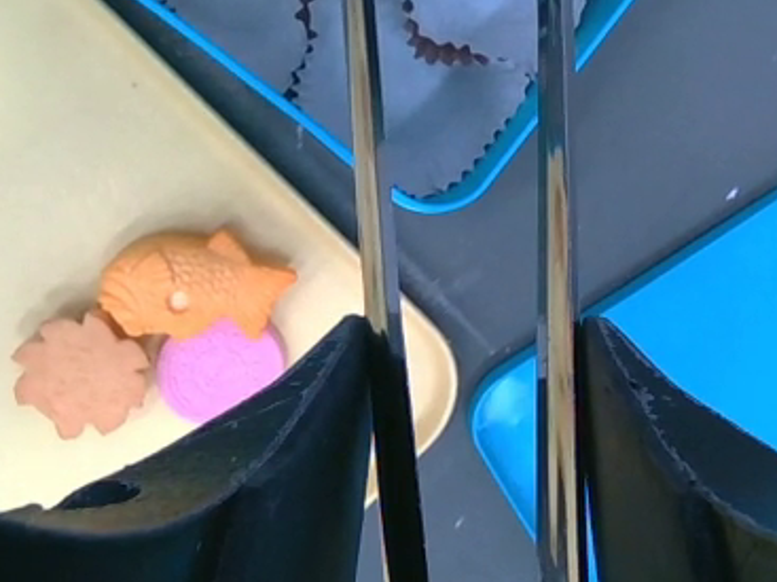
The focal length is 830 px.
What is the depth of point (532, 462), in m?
0.345
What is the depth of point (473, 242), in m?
0.323
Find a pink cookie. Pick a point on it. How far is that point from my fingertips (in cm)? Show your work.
Where the fingertips would meet: pixel (478, 335), depth ≈ 14.9 cm
Pink cookie: pixel (210, 373), depth ≈ 29.7 cm
Forward = object depth - fingertip depth = 29.7 - 14.9 = 14.8 cm
Right of the fingertips ≈ -10.0 cm
Down from the fingertips ≈ 3.4 cm
Total distance = sqrt(forward^2 + right^2 + down^2) = sqrt(14.8^2 + (-10.0)^2 + 3.4^2) = 18.2 cm
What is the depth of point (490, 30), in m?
0.289
